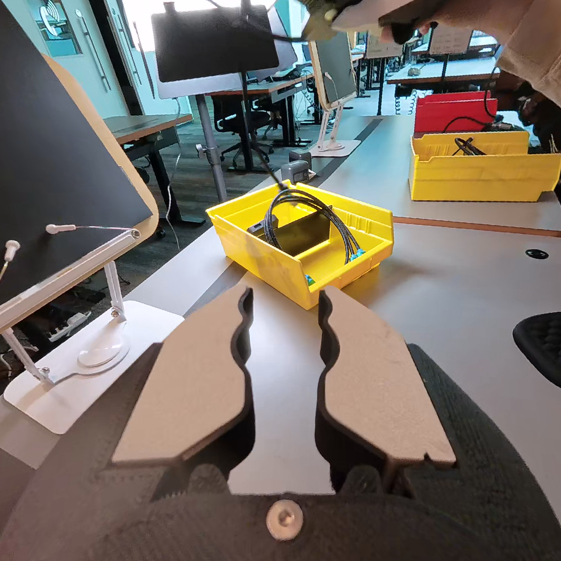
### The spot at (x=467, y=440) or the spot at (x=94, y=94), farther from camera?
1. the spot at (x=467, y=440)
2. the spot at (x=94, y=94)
2.

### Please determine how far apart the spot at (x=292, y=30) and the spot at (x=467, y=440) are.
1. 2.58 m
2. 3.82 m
2.

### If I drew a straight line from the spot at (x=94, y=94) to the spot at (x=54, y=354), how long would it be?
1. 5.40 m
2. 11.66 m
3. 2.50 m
1.

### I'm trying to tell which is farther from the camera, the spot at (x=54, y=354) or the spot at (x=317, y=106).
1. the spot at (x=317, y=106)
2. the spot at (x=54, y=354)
1.

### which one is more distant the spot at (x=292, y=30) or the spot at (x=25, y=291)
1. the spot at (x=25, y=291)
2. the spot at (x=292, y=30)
2.

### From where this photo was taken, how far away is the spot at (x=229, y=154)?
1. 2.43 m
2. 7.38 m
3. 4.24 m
3.

